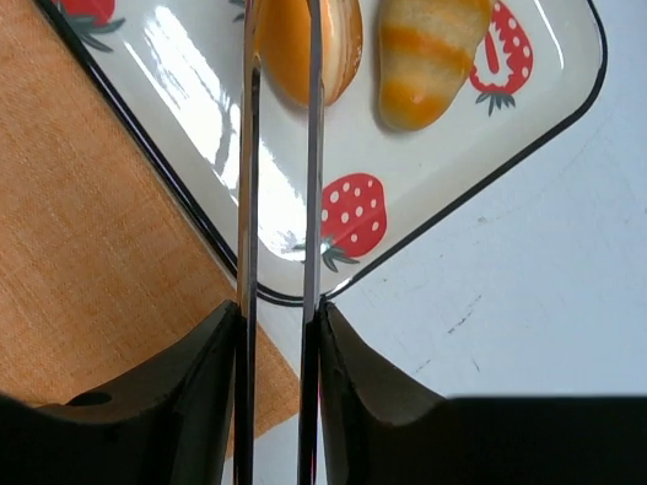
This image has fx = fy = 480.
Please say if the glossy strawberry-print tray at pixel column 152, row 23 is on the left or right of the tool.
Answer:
left
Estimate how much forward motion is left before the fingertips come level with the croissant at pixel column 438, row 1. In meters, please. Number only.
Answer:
0.17
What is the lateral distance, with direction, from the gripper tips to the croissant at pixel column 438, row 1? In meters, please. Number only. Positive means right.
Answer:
0.08
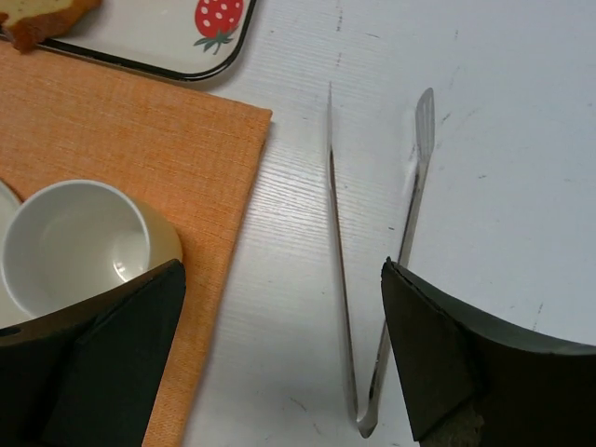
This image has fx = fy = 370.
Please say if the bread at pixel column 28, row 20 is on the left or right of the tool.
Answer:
left
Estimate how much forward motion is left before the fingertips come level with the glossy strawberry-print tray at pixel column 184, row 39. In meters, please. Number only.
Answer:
0.24
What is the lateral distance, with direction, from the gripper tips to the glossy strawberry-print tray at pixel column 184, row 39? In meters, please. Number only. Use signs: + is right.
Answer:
-0.09
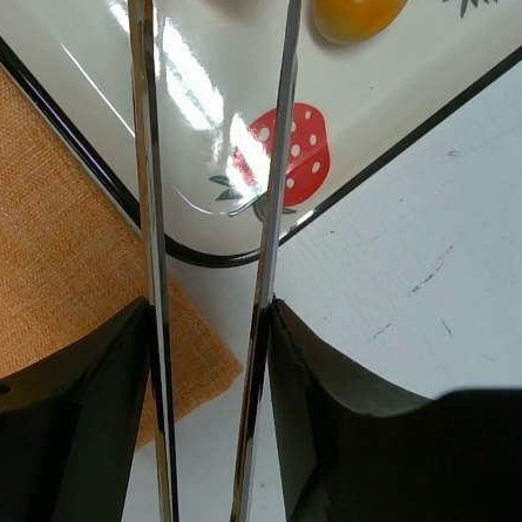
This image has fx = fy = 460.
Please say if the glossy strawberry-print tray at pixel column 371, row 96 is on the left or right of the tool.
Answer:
right
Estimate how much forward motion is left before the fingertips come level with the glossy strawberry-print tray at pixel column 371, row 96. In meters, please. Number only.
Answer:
0.12
